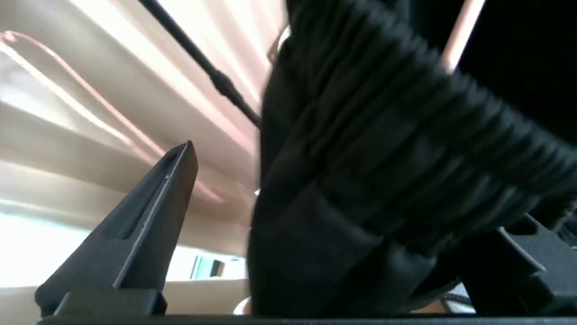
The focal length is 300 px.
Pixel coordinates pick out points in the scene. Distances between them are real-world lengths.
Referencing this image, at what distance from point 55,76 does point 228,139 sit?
0.523 metres

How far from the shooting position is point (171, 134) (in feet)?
2.681

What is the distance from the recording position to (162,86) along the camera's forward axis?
712 millimetres

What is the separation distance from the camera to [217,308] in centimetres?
107.2

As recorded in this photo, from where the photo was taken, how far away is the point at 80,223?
532 millimetres

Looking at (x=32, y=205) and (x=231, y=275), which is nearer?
(x=32, y=205)

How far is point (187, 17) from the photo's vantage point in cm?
78.6

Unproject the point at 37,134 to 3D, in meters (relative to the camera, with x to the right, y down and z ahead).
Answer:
(-0.410, -0.046, 0.492)

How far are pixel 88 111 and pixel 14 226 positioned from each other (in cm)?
23.6

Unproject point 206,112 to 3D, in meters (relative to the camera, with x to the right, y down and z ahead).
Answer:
(-0.229, -0.146, 0.877)

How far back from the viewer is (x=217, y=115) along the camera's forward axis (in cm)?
103.6

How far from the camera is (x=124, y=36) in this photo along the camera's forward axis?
2.025 feet

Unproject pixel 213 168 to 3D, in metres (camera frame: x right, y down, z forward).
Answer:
(-0.244, 0.022, 1.016)

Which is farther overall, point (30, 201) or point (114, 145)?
point (114, 145)

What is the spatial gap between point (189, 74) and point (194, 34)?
0.120 meters

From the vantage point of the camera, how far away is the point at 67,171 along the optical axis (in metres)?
0.573

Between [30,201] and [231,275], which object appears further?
[231,275]

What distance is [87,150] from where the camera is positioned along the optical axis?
0.566 meters

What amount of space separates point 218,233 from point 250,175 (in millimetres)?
298

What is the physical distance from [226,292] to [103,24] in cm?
91.7

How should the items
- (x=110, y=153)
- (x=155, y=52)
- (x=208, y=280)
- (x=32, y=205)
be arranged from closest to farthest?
(x=32, y=205)
(x=110, y=153)
(x=155, y=52)
(x=208, y=280)

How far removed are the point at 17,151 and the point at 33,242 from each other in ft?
0.500

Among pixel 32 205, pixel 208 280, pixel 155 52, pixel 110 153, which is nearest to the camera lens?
pixel 32 205
